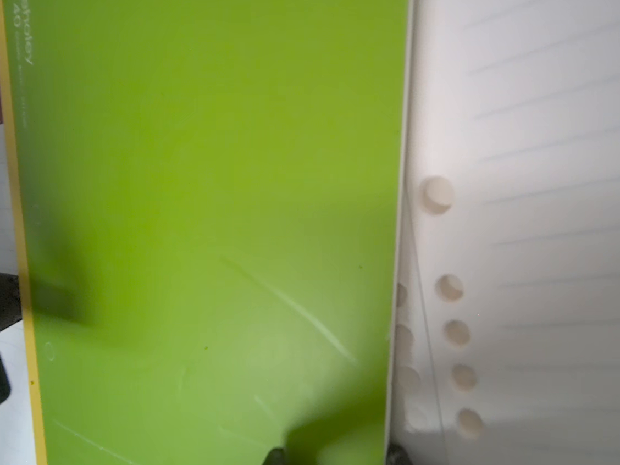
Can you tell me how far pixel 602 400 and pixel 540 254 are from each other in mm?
29

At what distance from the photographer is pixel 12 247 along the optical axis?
0.528 feet

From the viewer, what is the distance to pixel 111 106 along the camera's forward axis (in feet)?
0.392

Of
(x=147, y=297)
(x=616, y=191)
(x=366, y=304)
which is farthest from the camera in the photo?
(x=147, y=297)

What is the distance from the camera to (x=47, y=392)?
154 millimetres

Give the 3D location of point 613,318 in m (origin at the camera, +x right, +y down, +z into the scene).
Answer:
(0.057, 0.015, 0.063)

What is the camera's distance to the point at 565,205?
0.065m

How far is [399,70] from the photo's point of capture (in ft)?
0.251

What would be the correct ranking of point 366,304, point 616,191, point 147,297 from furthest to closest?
point 147,297 → point 366,304 → point 616,191

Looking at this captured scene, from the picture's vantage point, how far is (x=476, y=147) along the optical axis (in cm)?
7.3

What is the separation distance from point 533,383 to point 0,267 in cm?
20.0

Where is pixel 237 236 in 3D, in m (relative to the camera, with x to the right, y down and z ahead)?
(-0.018, 0.001, 0.099)

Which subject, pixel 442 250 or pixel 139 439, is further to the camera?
pixel 139 439

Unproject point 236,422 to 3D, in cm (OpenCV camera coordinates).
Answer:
(-2.1, 5.1, 10.5)

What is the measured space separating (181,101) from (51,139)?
6.1cm

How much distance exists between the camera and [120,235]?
0.401ft

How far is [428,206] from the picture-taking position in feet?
0.258

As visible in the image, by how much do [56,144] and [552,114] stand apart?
0.481ft

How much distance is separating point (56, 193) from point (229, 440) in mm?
98

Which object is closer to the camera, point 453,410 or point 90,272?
point 453,410

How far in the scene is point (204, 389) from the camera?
0.110 meters

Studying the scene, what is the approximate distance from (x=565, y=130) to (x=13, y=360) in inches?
8.55
